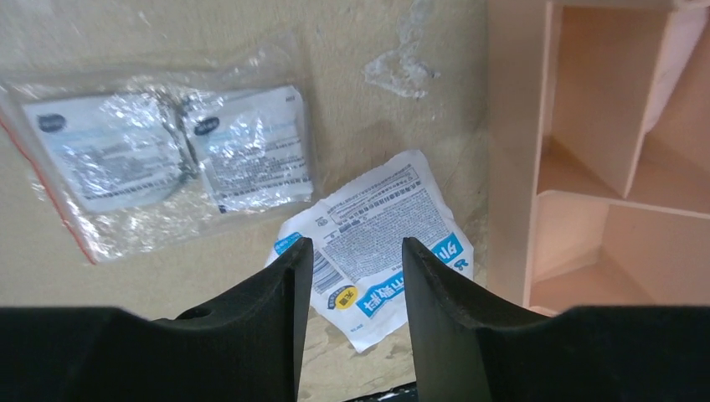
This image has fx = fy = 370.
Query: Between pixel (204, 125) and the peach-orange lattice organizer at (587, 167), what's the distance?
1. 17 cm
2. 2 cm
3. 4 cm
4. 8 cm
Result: 1
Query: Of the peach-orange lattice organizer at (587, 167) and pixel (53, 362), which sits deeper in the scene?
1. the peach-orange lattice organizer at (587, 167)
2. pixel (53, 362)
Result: 1
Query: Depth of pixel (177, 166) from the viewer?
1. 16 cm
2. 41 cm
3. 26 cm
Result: 1
